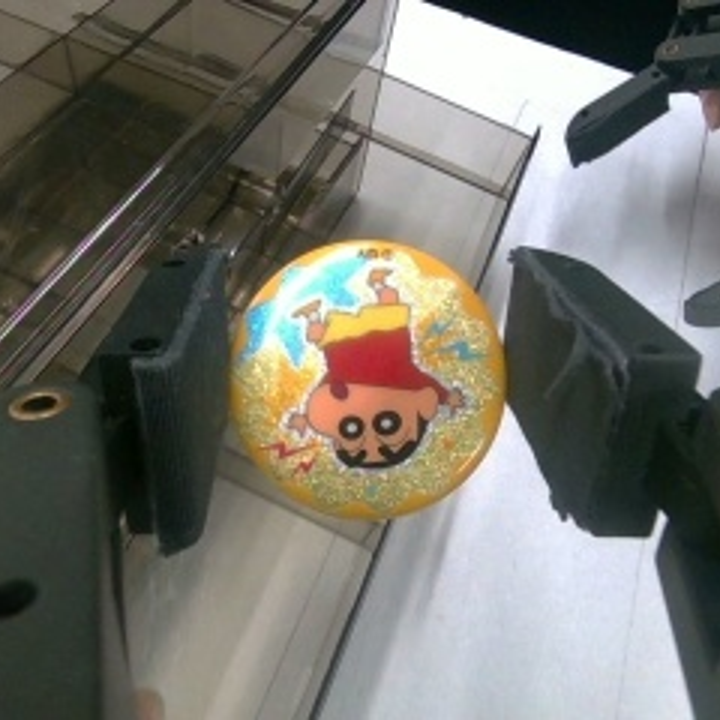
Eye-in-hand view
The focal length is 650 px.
the round cartoon badge - width: 3.9 cm
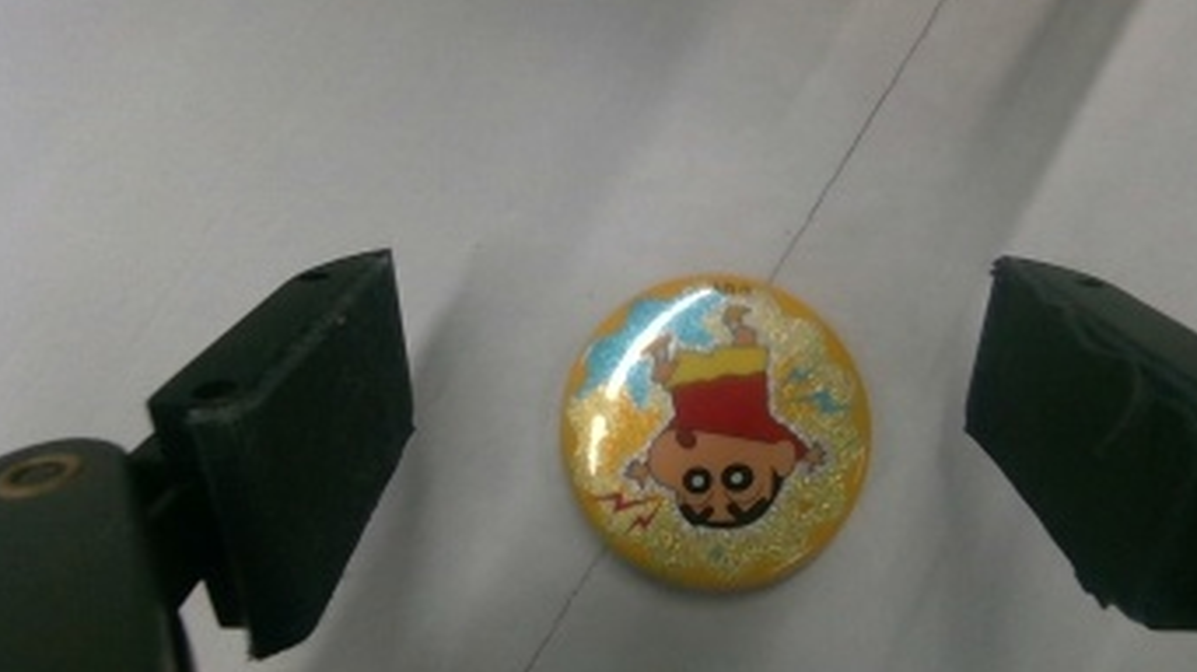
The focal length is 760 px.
the round badge - width: 4.3 cm
